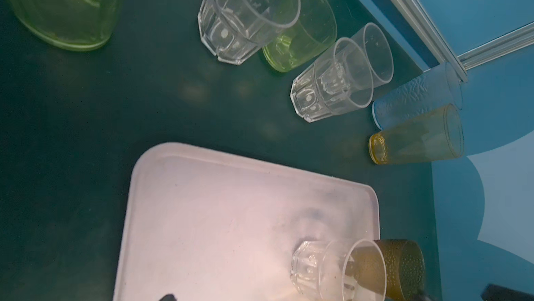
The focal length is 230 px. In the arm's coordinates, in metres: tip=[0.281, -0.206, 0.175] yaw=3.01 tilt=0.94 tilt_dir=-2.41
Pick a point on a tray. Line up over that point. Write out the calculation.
Tray: pixel (221, 216)
Going straight down, the gripper lands at: (179, 249)
Gap right in the image: about 0.039 m
Gap up in the image: about 0.027 m
Image right, in the arm's axes = (cos(yaw), sin(yaw)) = (cos(3.01), sin(3.01)) = (-0.991, 0.131)
Image up, in the arm's axes = (-sin(yaw), cos(yaw)) = (-0.131, -0.991)
Move = gap right * image right + gap up * image up = 0.039 * (-0.991, 0.131) + 0.027 * (-0.131, -0.991) = (-0.042, -0.022) m
Goal = tip + move = (0.281, -0.206) + (-0.042, -0.022) = (0.239, -0.228) m
Distance to move = sqrt((-0.042)^2 + (-0.022)^2) = 0.047 m
Lined up to begin with (within 0.02 m)? 0.047 >= 0.02, so no
